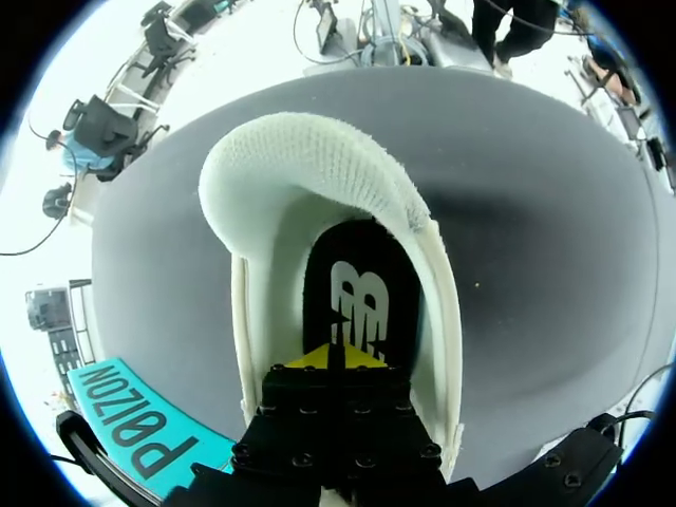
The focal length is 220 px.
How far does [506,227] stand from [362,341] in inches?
4.75

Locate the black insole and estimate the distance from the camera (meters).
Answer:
(354,302), 0.117 meters

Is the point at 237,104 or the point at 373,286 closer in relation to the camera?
the point at 373,286

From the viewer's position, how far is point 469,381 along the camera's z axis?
123mm

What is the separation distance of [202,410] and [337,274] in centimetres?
25.5

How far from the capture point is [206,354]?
0.181m

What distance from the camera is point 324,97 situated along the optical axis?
0.500 ft

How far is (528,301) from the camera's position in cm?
11.3

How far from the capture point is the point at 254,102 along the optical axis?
6.74 inches

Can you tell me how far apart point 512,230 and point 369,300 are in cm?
11.1

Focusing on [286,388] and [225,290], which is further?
[225,290]

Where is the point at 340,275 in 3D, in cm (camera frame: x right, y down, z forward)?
(0.1, 0.8, 11.8)

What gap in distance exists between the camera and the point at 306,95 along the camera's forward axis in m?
0.157

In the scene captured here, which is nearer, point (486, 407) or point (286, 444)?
point (286, 444)

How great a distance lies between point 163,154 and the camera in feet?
0.692

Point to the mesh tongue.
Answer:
(317, 168)

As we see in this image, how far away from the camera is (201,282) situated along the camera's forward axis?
0.592ft

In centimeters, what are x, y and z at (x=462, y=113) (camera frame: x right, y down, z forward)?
(9.5, -11.2, 12.5)

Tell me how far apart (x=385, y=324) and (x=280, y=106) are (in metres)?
0.196
